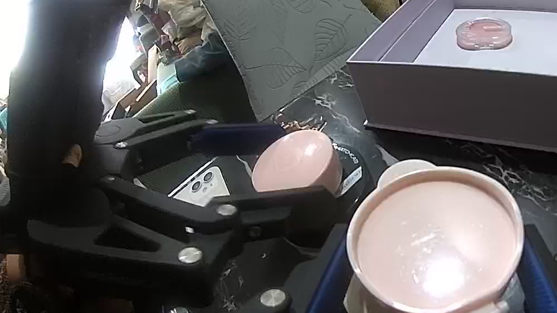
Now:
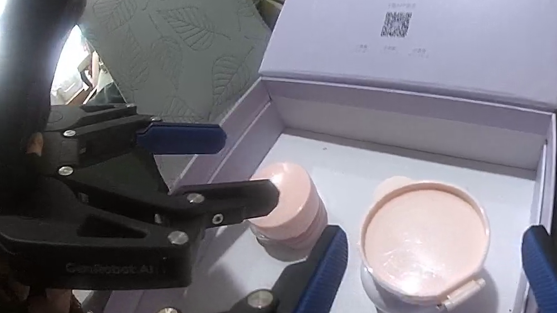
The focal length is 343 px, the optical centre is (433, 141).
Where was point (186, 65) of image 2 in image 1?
[291, 24]
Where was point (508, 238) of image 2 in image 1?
out of view
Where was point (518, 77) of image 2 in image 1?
out of view
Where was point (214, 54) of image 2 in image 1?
[317, 17]
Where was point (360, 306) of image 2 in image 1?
[553, 66]
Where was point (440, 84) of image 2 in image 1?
out of view
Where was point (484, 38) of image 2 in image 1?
out of view
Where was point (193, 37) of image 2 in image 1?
[297, 1]
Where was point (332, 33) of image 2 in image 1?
out of view
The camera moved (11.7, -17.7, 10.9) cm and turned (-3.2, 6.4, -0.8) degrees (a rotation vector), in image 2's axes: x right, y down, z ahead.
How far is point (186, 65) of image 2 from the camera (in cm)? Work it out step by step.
In image 1: (291, 24)
Lens distortion: too large to triangulate
Estimated depth ≈ 61.8 cm
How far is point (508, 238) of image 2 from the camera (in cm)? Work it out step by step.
In image 1: out of view, so can't triangulate
Estimated depth ≈ 20.3 cm
